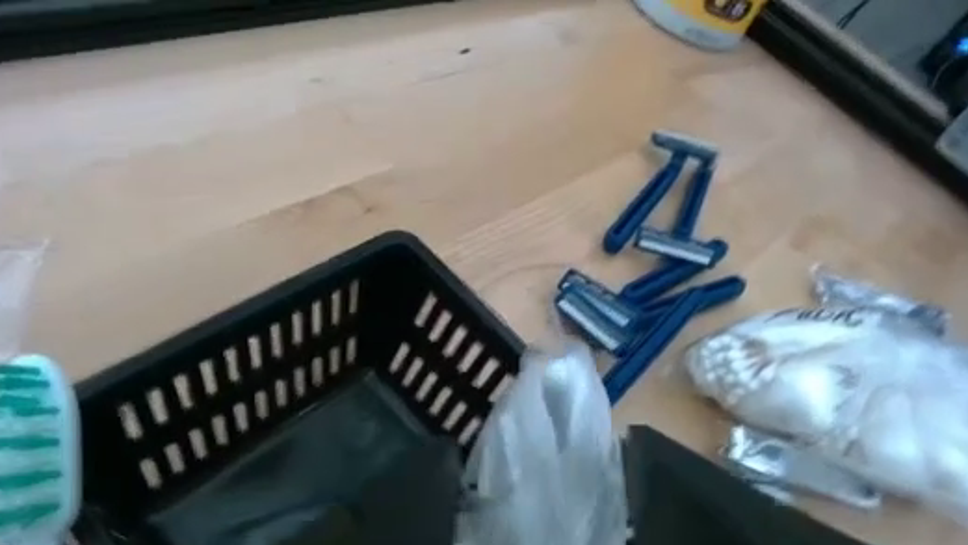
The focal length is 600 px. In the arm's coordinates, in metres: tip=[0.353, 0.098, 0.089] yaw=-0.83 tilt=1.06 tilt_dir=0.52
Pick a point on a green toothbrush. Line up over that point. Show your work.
Green toothbrush: pixel (13, 467)
Spot straight below the gripper: (502, 483)
Gap right in the picture ≈ -0.086 m
Gap up in the picture ≈ -0.007 m (measured parallel to the ground, though from here the point appears above the landing spot)
Picture right, in the arm's axes = (cos(yaw), sin(yaw)) = (cos(-0.83), sin(-0.83)) = (0.675, -0.738)
Picture up, in the arm's axes = (-sin(yaw), cos(yaw)) = (0.738, 0.675)
Move = gap right × picture right + gap up × picture up = -0.086 × (0.675, -0.738) + (-0.007) × (0.738, 0.675) = (-0.063, 0.059) m
Target = tip + move = (0.353, 0.098) + (-0.063, 0.059) = (0.290, 0.157) m
Distance to move = √((-0.063)² + 0.059²) = 0.086 m
Lined up before moving (within 0.02 m)? 0.086 ≥ 0.02, so no
